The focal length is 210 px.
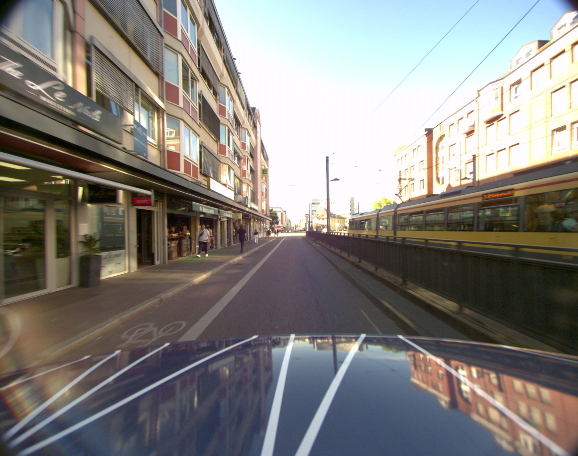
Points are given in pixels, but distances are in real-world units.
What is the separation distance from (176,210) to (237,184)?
1038 centimetres

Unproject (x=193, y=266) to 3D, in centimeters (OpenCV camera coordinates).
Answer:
(-421, 169, 929)

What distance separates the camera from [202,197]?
1074cm

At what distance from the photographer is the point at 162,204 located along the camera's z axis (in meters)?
8.83

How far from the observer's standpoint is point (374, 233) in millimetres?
20116

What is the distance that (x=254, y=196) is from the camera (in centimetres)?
2814

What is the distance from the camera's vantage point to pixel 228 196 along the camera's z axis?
46.2ft

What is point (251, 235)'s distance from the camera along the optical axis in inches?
1070

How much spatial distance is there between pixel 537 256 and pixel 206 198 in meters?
13.2

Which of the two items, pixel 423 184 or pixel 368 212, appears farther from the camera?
pixel 423 184

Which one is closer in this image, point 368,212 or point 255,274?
point 255,274

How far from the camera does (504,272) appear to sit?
697 centimetres

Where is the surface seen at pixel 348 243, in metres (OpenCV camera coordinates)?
(2.41, 0.64, 8.29)

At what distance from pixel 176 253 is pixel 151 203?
11.7 feet

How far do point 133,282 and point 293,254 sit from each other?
8762 mm

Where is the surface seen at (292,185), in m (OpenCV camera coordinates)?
(0.64, -7.91, 38.99)

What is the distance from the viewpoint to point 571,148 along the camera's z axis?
16198mm

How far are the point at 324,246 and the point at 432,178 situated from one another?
29.9 meters

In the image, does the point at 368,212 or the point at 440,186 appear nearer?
the point at 368,212

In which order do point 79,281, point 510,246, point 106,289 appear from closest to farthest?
point 79,281
point 106,289
point 510,246

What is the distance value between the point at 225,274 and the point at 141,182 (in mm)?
4210

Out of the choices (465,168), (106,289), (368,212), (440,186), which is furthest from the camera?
(440,186)

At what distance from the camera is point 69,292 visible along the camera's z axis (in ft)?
17.3
